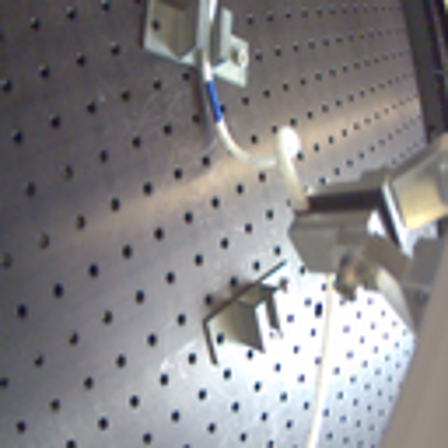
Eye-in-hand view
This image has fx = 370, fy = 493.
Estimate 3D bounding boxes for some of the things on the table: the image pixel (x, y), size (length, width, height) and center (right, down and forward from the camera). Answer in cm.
1. gray metal bracket: [253, 320]; [8.7, 4.5, 2.9]; [3.1, 5.9, 28.6] cm

